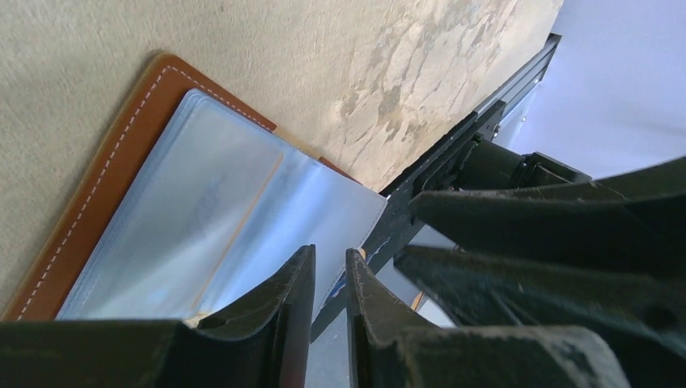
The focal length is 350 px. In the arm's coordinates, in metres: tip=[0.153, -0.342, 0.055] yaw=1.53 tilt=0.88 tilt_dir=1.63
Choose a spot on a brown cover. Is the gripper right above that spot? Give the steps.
Brown cover: at (170, 77)
Going straight down, the gripper lands at: (262, 206)
Gap right in the picture: about -0.021 m
Gap up in the picture: about 0.072 m
Picture right, in the arm's axes = (cos(yaw), sin(yaw)) = (cos(1.53), sin(1.53)) = (0.041, 0.999)
Picture up, in the arm's axes = (-sin(yaw), cos(yaw)) = (-0.999, 0.041)
Move = gap right * picture right + gap up * picture up = -0.021 * (0.041, 0.999) + 0.072 * (-0.999, 0.041) = (-0.073, -0.018) m
Goal = tip + move = (0.153, -0.342) + (-0.073, -0.018) = (0.080, -0.360) m
Length of the move = sqrt((-0.073)^2 + (-0.018)^2) = 0.075 m
Lined up (within 0.02 m)? 0.075 >= 0.02, so no
